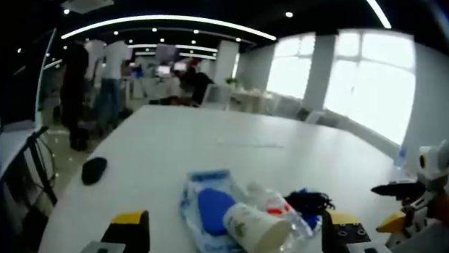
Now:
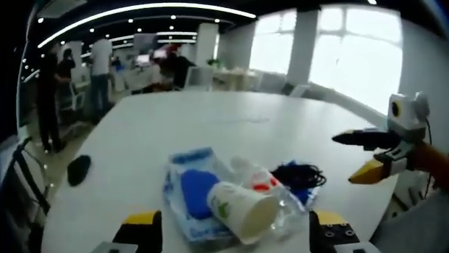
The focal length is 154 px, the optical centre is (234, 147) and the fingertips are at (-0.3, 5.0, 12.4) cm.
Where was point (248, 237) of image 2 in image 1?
out of view
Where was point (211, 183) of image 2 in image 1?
[228, 203]
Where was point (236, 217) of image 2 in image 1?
[252, 237]
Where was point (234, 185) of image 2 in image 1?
[249, 207]
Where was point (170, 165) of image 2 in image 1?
[188, 183]
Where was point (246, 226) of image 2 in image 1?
[260, 246]
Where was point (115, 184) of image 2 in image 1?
[131, 192]
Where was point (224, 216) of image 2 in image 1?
[240, 235]
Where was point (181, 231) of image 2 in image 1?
[195, 246]
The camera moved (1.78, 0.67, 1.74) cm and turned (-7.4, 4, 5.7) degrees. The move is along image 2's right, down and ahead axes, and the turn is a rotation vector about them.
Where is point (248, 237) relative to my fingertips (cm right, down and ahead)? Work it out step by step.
Same point in image 1: out of view, so can't triangulate
Estimated depth: about 16.8 cm
Right of the camera: about 1.7 cm
Down from the camera: about 11.2 cm
From the fingertips = (right, down, depth) - fingertips = (1.7, 11.2, 16.8) - (-0.3, 5.0, 12.4) = (2.0, 6.2, 4.4) cm
Between the fingers? no
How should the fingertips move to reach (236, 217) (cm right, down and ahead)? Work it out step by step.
Same point in image 1: (252, 237)
Lens distortion: too large to triangulate
Estimated depth: about 16.2 cm
Right of the camera: about 0.3 cm
Down from the camera: about 7.9 cm
From the fingertips = (right, down, depth) - fingertips = (0.3, 7.9, 16.2) - (-0.3, 5.0, 12.4) = (0.6, 2.9, 3.8) cm
Between the fingers? no
